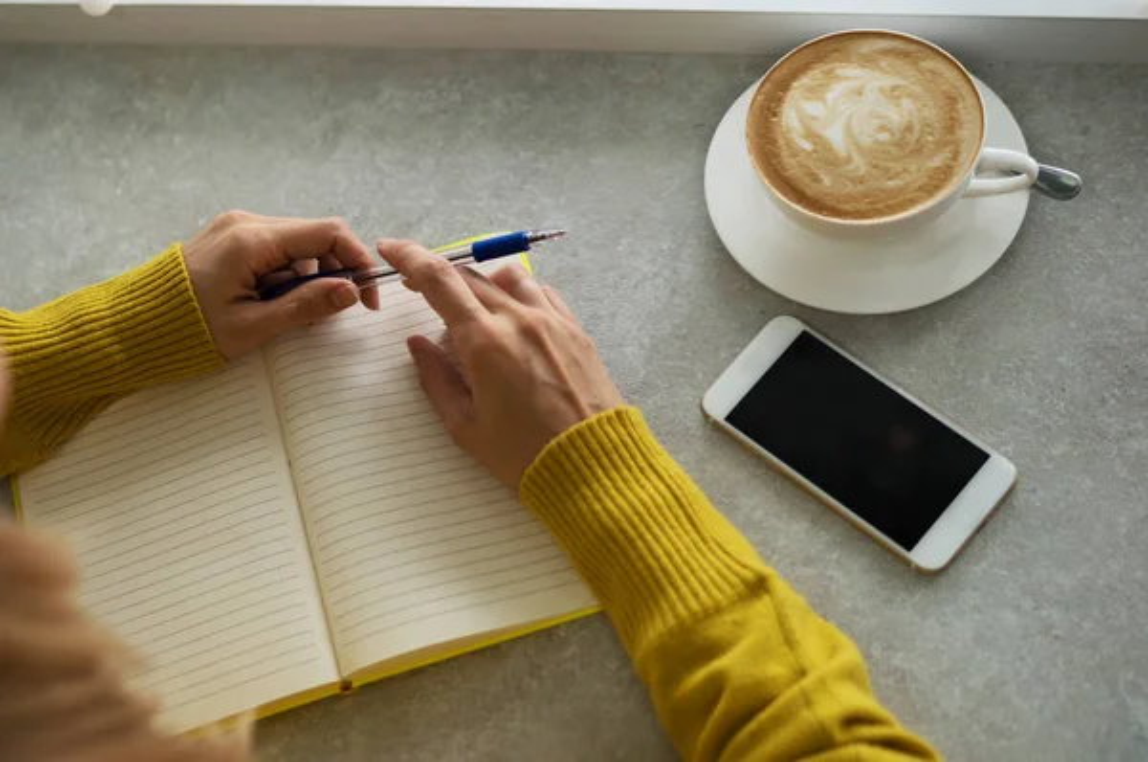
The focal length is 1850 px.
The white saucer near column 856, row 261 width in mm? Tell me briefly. 140 mm, roughly.
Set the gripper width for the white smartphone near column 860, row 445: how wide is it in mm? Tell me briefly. The white smartphone near column 860, row 445: about 60 mm.
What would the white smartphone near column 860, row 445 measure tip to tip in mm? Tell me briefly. Roughly 135 mm at its longest.
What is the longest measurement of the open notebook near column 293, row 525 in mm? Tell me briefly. Probably 238 mm.
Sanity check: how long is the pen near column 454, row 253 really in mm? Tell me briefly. Maybe 145 mm.
